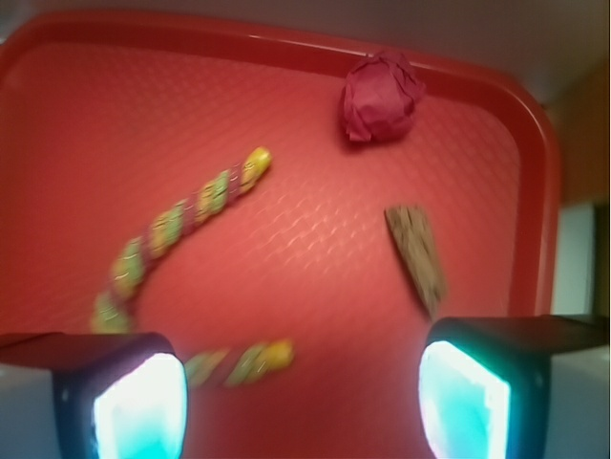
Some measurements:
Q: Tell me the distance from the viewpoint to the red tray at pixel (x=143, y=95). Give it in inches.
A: About 8.0in.
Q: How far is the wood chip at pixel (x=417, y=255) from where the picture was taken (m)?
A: 0.176m.
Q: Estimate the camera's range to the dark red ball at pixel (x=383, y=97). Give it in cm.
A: Looks like 16.7cm.
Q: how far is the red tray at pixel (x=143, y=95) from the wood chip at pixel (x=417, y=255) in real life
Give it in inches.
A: Close to 7.9in.
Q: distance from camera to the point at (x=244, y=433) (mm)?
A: About 174mm from the camera.
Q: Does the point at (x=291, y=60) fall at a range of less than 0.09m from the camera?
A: no
